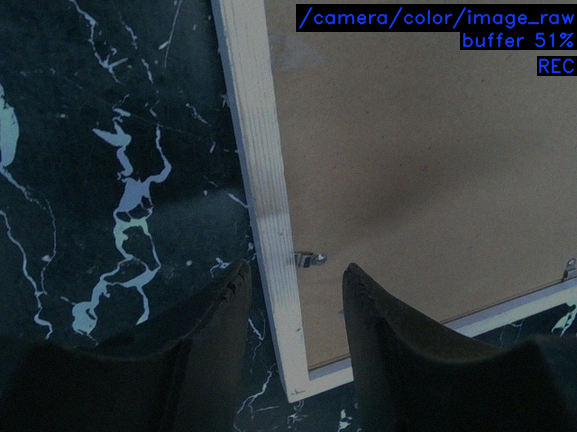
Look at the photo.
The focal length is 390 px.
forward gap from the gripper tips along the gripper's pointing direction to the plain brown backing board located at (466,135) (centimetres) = 7.7
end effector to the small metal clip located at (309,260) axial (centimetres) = 3.0
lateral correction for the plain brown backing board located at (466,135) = right
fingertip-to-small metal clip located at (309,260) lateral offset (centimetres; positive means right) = 0.7
